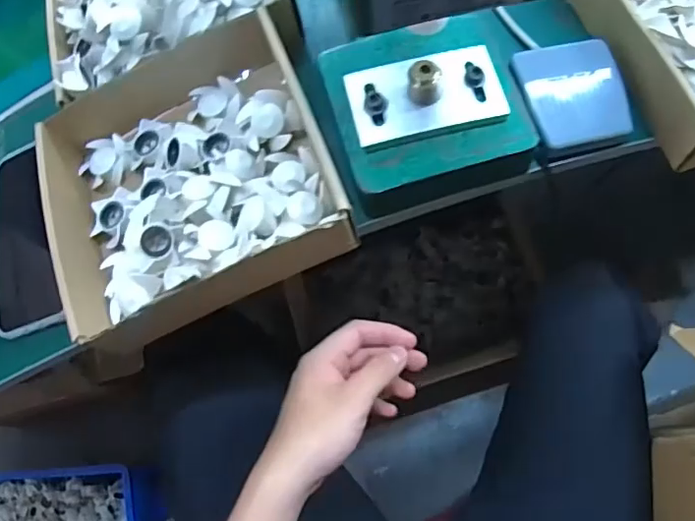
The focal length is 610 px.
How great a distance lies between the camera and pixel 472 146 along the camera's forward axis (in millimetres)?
396

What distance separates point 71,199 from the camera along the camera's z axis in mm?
439

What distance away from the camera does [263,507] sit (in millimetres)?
379

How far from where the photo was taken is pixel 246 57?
463 millimetres

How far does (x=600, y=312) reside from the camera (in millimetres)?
600

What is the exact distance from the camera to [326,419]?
1.318 feet

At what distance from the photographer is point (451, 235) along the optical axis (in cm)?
111.9

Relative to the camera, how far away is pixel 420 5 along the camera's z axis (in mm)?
244

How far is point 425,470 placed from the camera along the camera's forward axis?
1038mm
